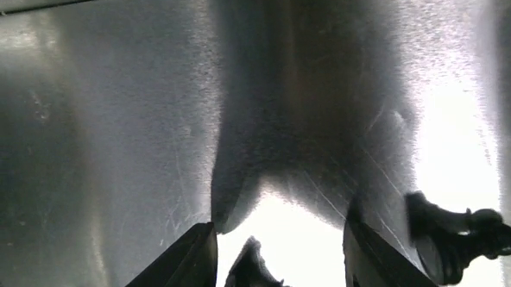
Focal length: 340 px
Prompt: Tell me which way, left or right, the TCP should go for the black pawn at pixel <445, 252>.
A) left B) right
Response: B) right

